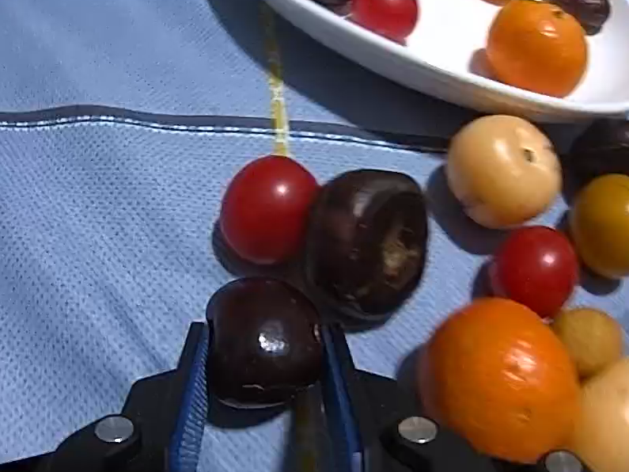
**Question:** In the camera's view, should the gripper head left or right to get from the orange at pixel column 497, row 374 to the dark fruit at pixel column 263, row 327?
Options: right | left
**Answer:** left

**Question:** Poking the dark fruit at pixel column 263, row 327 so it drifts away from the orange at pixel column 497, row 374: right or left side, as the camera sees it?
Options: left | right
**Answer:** right

